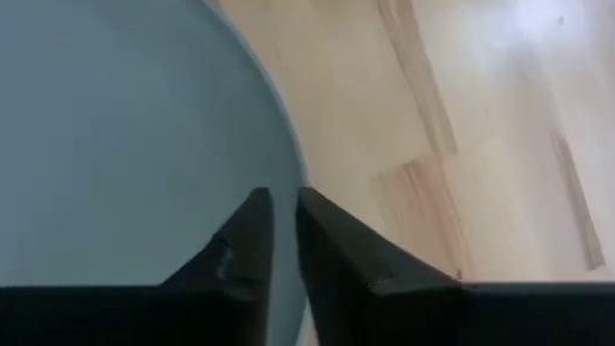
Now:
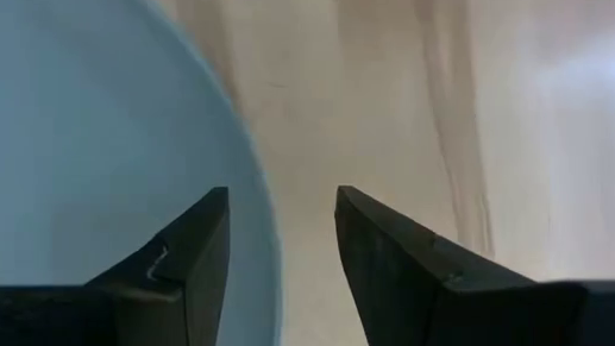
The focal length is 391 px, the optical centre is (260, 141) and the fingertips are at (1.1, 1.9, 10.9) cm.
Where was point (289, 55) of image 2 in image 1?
[271, 4]
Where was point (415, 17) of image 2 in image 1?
out of view
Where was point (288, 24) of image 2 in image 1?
out of view
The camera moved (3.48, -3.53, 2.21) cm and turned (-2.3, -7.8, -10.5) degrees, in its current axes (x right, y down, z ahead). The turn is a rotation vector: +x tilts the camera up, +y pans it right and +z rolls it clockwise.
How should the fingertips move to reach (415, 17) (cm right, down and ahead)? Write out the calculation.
Match in image 1: out of view, so can't triangulate
Depth by eye ~ 15.7 cm
Right of the camera = (x - centre x) * depth / focal length = (415 - 260) * 15.7 / 391 = 6.2 cm
Down from the camera = (y - centre y) * depth / focal length = (17 - 141) * 15.7 / 391 = -5.0 cm
From the fingertips = (right, down, depth) - fingertips = (6.2, -5.0, 15.7) - (1.1, 1.9, 10.9) = (5.1, -6.9, 4.8) cm
Between the fingers? no
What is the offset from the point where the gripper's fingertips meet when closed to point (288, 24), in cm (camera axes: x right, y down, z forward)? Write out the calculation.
Match in image 1: out of view, so can't triangulate
Depth by eye ~ 15.3 cm
Right of the camera = (x - centre x) * depth / focal length = (288 - 260) * 15.3 / 391 = 1.1 cm
Down from the camera = (y - centre y) * depth / focal length = (24 - 141) * 15.3 / 391 = -4.6 cm
From the fingertips = (right, down, depth) - fingertips = (1.1, -4.6, 15.3) - (1.1, 1.9, 10.9) = (0.0, -6.5, 4.4) cm
Between the fingers? no
